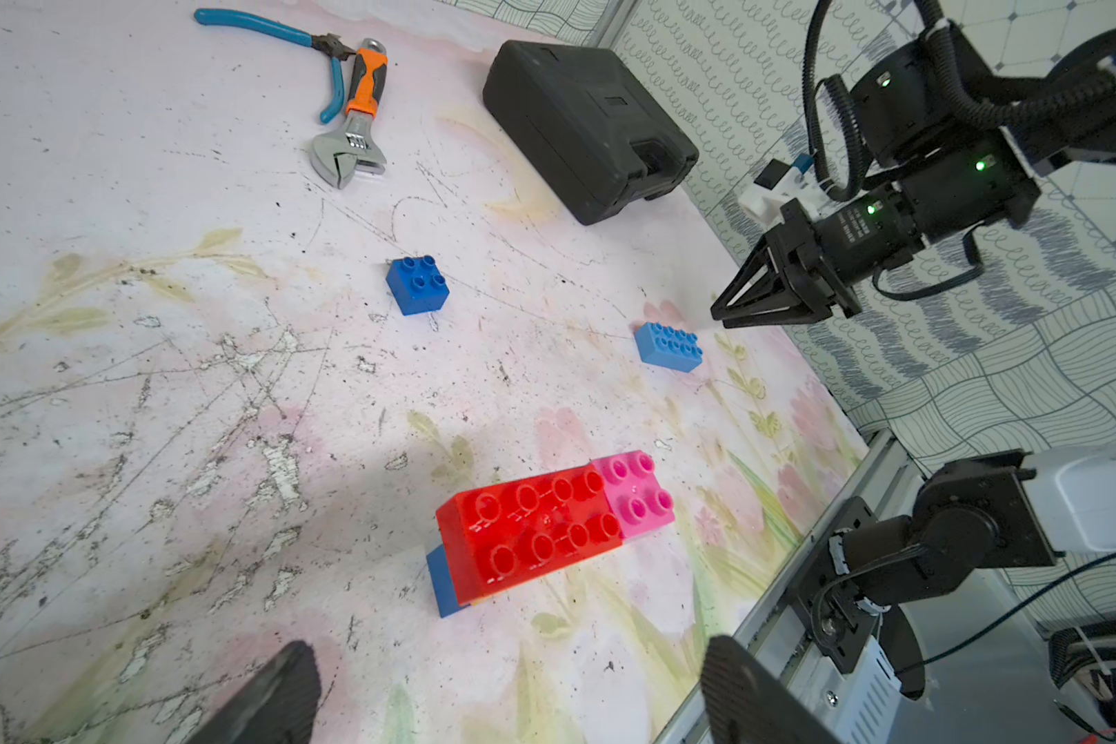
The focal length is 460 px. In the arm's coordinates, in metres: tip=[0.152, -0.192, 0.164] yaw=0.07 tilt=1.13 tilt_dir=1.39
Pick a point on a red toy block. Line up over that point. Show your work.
Red toy block: at (522, 527)
Where the gripper would land: (350, 708)
Error right in the image: about 0.026 m
Error up in the image: about 0.044 m
Image right, in the arm's axes = (cos(yaw), sin(yaw)) = (cos(0.07), sin(0.07)) = (0.998, 0.070)
Image up, in the arm's axes = (-sin(yaw), cos(yaw)) = (-0.070, 0.998)
Move = error right * image right + error up * image up = 0.026 * (0.998, 0.070) + 0.044 * (-0.070, 0.998) = (0.023, 0.046) m
Target = tip + move = (0.152, -0.192) + (0.023, 0.046) = (0.175, -0.146) m
Distance to move = sqrt(0.023^2 + 0.046^2) = 0.051 m
Already lined up (within 0.02 m)? 0.051 >= 0.02, so no
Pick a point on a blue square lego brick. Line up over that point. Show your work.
Blue square lego brick: at (416, 283)
Where the gripper would land: (350, 708)
Error right in the image: about -0.004 m
Error up in the image: about 0.231 m
Image right, in the arm's axes = (cos(yaw), sin(yaw)) = (cos(0.07), sin(0.07)) = (0.998, 0.070)
Image up, in the arm's axes = (-sin(yaw), cos(yaw)) = (-0.070, 0.998)
Move = error right * image right + error up * image up = -0.004 * (0.998, 0.070) + 0.231 * (-0.070, 0.998) = (-0.020, 0.230) m
Target = tip + move = (0.152, -0.192) + (-0.020, 0.230) = (0.132, 0.038) m
Distance to move = sqrt((-0.020)^2 + 0.230^2) = 0.231 m
Already lined up (within 0.02 m)? 0.231 >= 0.02, so no
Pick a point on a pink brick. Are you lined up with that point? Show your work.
Pink brick: at (637, 498)
Where the gripper would land: (350, 708)
Error right in the image: about 0.075 m
Error up in the image: about 0.062 m
Image right, in the arm's axes = (cos(yaw), sin(yaw)) = (cos(0.07), sin(0.07)) = (0.998, 0.070)
Image up, in the arm's axes = (-sin(yaw), cos(yaw)) = (-0.070, 0.998)
Move = error right * image right + error up * image up = 0.075 * (0.998, 0.070) + 0.062 * (-0.070, 0.998) = (0.071, 0.067) m
Target = tip + move = (0.152, -0.192) + (0.071, 0.067) = (0.223, -0.125) m
Distance to move = sqrt(0.071^2 + 0.067^2) = 0.098 m
Lined up (within 0.02 m)? 0.098 >= 0.02, so no
